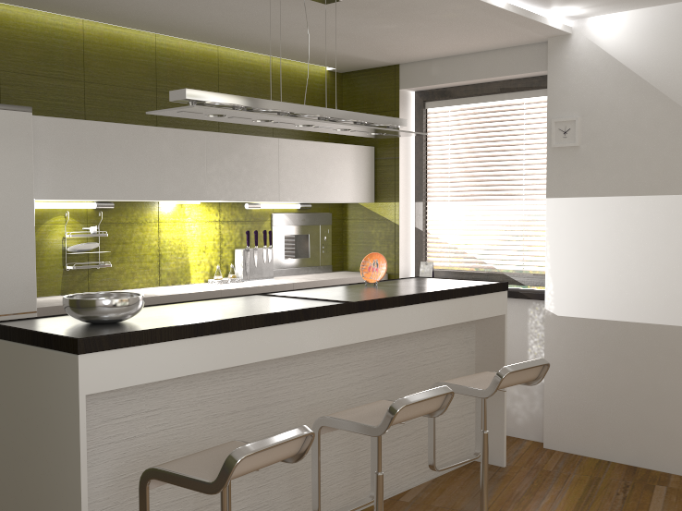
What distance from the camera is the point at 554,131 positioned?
5276 millimetres

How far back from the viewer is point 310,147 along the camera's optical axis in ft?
19.0

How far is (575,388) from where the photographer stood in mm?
5282

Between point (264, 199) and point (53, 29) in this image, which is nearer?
point (53, 29)

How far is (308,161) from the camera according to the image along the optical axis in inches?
227

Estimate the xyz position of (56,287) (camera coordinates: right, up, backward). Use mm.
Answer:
(-1635, -186, -4663)

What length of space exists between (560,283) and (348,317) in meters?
2.03

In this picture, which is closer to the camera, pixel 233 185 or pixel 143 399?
pixel 143 399

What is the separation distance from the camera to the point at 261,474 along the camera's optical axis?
371 cm

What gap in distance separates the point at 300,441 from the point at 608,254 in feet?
9.98

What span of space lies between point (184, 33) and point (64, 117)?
933 millimetres

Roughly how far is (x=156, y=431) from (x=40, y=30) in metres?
2.53

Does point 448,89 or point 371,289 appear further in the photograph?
point 448,89

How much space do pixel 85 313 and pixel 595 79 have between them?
11.5 ft

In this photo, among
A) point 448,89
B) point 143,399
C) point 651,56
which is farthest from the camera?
point 448,89

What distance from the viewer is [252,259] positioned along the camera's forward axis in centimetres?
564

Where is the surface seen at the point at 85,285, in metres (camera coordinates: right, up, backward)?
(-1.51, -0.18, -4.81)

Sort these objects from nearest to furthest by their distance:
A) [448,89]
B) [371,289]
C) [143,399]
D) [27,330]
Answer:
[27,330] < [143,399] < [371,289] < [448,89]

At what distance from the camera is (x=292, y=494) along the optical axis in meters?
3.87

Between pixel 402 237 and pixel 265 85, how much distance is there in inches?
60.4

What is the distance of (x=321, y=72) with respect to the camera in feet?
20.8

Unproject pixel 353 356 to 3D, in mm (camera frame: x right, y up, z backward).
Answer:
(63, -516, -4195)

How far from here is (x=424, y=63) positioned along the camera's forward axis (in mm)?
6045
